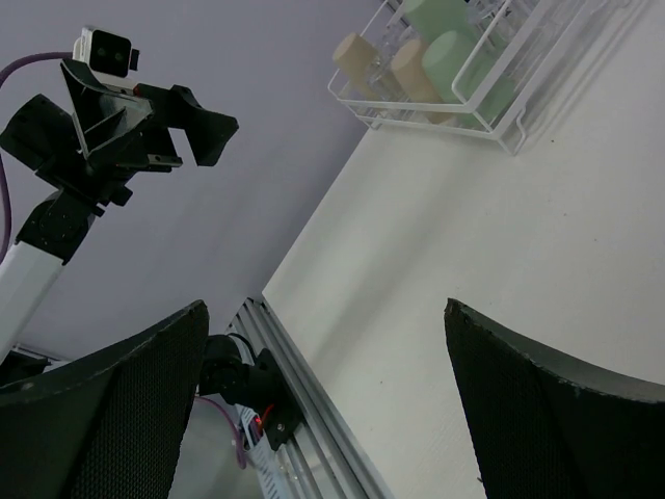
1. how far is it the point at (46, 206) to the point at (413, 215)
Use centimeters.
roughly 47.0 centimeters
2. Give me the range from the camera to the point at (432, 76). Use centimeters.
50.0 centimeters, roughly.
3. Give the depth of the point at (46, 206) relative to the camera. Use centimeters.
Approximately 44.0 centimeters.
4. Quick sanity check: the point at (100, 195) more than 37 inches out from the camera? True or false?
false
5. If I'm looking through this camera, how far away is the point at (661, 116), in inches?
Depth: 15.4 inches.
